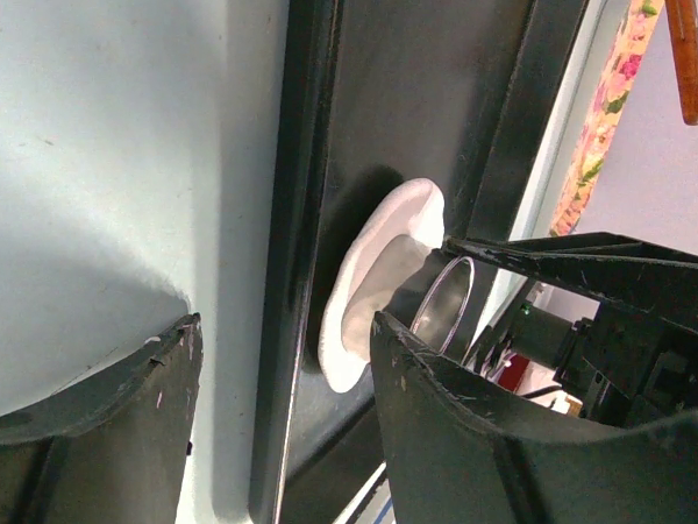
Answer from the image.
The off-center distance of the wooden handle from the gripper centerline is 27.7 centimetres right.
From the lens, the wooden handle is about 34.7 centimetres away.
